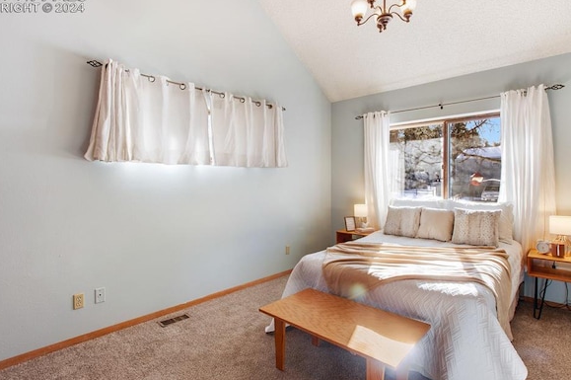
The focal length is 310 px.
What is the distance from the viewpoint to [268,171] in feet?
12.4

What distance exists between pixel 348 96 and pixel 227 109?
6.98 feet

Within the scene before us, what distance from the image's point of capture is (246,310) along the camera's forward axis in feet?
9.61

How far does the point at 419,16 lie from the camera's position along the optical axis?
3.16 m

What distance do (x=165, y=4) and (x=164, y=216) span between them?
194 centimetres

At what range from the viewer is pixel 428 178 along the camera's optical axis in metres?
4.01

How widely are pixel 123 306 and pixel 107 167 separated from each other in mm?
1175

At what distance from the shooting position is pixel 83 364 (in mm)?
2069

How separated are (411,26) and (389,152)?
59.2 inches

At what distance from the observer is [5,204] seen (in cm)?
202

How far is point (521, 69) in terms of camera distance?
10.7 ft

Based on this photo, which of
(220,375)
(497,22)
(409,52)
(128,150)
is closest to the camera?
(220,375)

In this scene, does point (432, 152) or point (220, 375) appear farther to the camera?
point (432, 152)

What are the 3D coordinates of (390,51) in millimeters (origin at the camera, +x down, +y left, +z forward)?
(-1621, -1224, 3652)

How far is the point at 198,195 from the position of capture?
122 inches

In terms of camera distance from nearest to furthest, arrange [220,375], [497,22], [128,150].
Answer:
[220,375], [128,150], [497,22]

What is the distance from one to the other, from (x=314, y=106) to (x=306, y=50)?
76 cm

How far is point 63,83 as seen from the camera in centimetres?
224

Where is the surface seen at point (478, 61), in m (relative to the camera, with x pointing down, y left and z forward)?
(-1.39, -2.09, 3.39)

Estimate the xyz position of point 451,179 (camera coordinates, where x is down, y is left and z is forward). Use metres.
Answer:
(-0.13, -2.02, 3.83)

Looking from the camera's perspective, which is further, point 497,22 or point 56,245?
point 497,22

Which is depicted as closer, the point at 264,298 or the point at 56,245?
the point at 56,245

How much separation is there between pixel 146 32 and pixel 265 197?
2.07m
